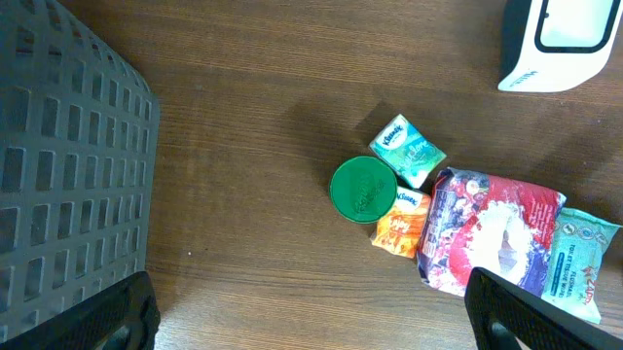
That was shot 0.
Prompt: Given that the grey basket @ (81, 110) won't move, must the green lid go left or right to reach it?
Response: left

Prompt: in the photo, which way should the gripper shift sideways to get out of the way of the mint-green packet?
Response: left

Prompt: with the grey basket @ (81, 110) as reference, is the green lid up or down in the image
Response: down

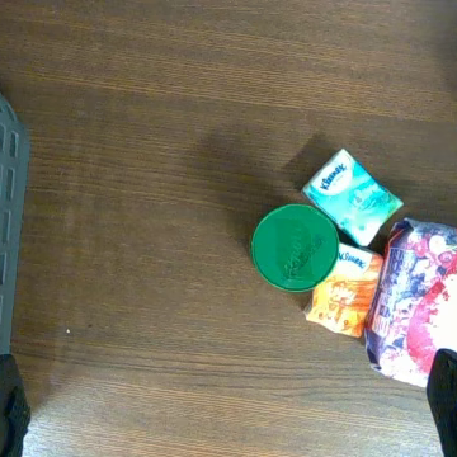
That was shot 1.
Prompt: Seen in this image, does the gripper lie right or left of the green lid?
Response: left

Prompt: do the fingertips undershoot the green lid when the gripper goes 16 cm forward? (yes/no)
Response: yes

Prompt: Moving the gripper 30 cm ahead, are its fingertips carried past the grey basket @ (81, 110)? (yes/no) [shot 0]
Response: yes

